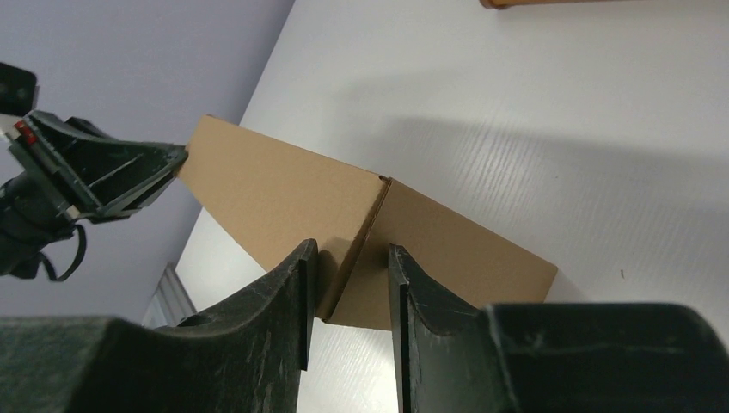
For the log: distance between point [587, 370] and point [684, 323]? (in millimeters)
12 mm
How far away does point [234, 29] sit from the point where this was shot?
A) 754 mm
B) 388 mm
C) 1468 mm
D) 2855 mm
A
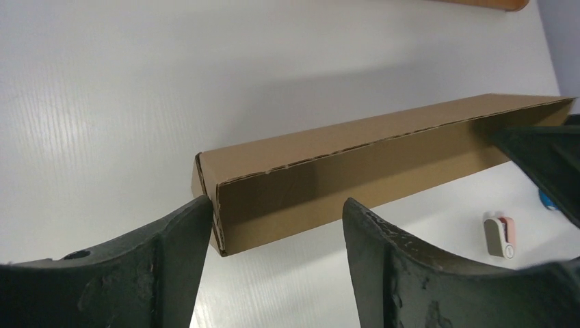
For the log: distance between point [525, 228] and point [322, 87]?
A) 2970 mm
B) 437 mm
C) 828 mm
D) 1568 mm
B
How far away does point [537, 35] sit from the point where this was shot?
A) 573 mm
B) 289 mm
A
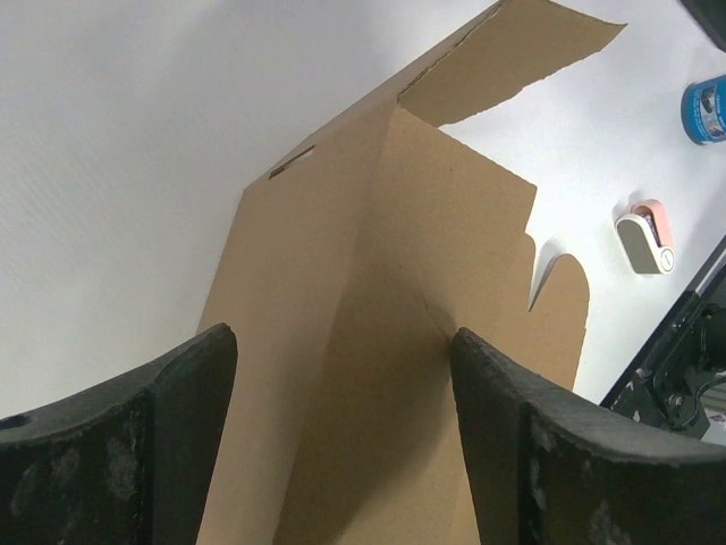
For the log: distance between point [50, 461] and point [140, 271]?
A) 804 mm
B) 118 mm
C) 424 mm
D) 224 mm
D
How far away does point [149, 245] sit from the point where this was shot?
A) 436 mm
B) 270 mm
B
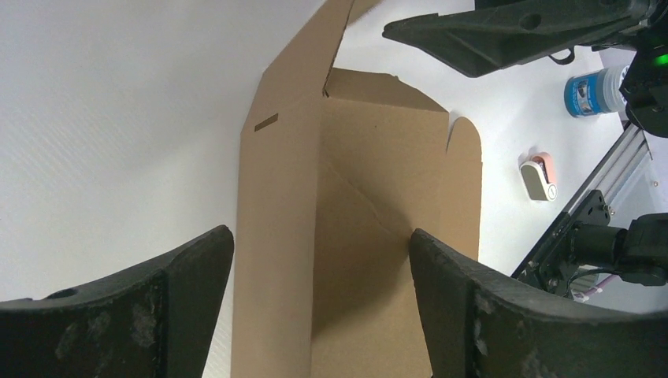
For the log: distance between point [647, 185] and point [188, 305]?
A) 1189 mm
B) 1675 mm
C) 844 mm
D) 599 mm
C
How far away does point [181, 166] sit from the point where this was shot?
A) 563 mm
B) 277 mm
B
